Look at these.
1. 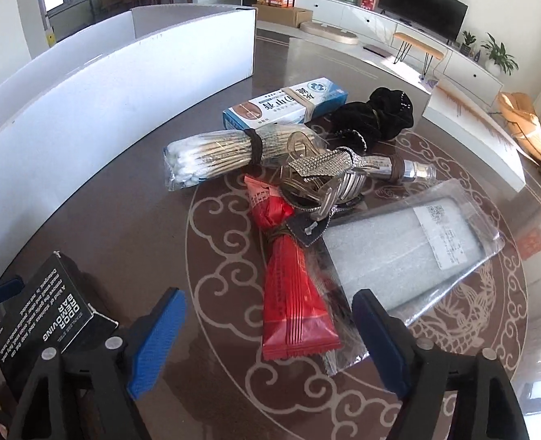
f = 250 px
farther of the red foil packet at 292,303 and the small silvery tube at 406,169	small silvery tube
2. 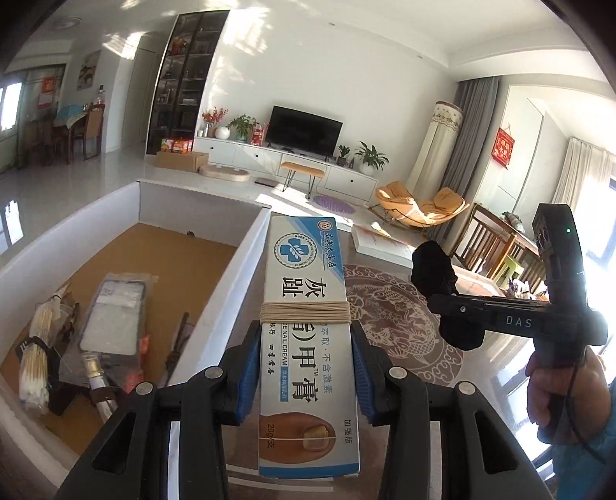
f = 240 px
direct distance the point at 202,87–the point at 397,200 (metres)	2.657
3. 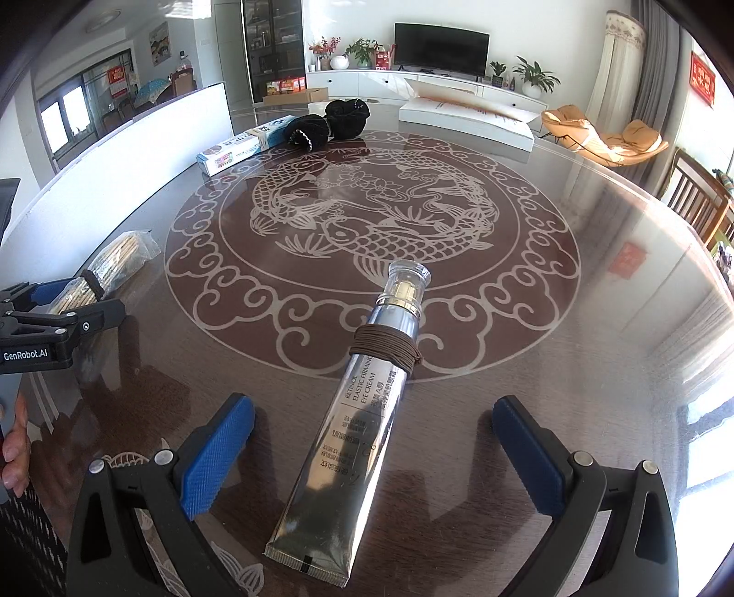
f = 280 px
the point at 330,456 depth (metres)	0.083
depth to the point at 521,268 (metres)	0.164
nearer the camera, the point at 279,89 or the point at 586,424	point at 586,424
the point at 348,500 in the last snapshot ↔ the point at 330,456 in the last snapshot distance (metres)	0.016
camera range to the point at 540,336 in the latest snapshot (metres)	0.133
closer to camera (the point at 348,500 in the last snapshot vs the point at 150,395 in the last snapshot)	point at 348,500 in the last snapshot
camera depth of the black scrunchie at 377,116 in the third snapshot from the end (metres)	0.235
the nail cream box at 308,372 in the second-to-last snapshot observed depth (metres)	0.093
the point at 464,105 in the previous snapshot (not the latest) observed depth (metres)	2.141
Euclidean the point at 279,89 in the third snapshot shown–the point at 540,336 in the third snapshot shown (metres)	3.541
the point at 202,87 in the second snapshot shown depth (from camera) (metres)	2.305
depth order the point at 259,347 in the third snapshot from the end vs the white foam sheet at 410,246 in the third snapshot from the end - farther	white foam sheet at 410,246 in the third snapshot from the end
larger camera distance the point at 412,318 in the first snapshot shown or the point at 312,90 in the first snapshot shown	point at 312,90 in the first snapshot shown
